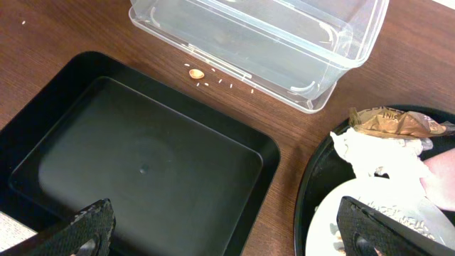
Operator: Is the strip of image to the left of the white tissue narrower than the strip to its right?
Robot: no
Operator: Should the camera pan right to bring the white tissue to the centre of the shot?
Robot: yes
